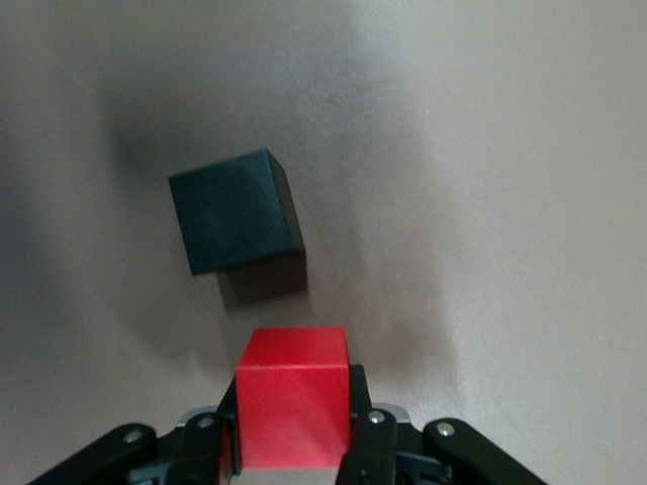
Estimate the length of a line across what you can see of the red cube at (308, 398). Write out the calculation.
Actual size ~ 3.4 cm
Opposite edges: (238, 398), (349, 398)
Size in the image = 349 - 238 = 111 px
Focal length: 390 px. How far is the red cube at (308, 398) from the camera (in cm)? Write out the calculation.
Distance from the camera = focal length * actual size / size in the image = 390 * 3.4 / 111 = 11.9 cm
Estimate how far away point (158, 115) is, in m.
0.17
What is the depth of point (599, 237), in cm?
15.3
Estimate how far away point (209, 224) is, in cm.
12.7
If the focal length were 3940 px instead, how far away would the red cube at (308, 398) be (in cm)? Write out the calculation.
Distance from the camera = focal length * actual size / size in the image = 3940 * 3.4 / 111 = 120.7 cm
